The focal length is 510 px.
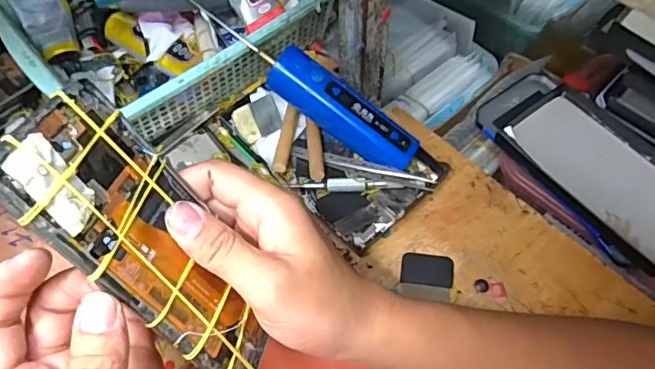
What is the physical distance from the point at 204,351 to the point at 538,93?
400 mm

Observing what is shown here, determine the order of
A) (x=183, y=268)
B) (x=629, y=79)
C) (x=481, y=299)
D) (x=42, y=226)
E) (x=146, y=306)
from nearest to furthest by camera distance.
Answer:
(x=42, y=226) < (x=146, y=306) < (x=183, y=268) < (x=481, y=299) < (x=629, y=79)

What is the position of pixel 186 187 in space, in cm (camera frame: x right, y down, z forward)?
(-7.5, 0.2, 27.6)

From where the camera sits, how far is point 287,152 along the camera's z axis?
42.0cm

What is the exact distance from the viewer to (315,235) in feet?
0.864

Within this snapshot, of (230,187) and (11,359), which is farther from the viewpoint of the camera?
(230,187)

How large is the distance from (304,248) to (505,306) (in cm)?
19.6

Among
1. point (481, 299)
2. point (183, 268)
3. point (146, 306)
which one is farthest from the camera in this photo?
point (481, 299)

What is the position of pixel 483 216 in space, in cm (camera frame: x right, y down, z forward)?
(12.8, 2.7, 41.4)

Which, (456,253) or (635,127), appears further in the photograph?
(635,127)

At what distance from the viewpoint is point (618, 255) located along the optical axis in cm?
41.0

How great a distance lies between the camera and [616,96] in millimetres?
461

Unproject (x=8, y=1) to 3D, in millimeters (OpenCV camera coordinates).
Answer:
(-267, -152, 446)

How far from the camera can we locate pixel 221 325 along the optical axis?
262 millimetres

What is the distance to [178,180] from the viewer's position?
0.274 metres

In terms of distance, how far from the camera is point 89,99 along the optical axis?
0.243 metres

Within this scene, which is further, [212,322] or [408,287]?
[408,287]

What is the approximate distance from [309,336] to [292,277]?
0.031 metres

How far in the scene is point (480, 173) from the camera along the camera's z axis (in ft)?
1.419

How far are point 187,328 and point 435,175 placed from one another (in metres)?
0.254

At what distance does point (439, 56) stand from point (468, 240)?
0.302 metres

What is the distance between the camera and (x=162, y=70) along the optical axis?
0.457 metres

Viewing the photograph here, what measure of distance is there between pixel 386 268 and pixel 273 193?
0.157 m
